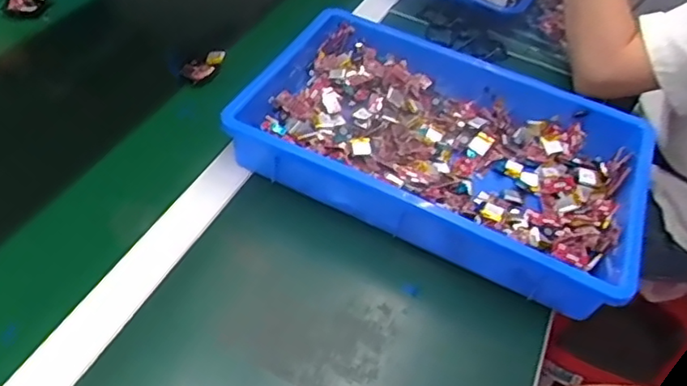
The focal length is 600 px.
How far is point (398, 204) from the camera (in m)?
0.57
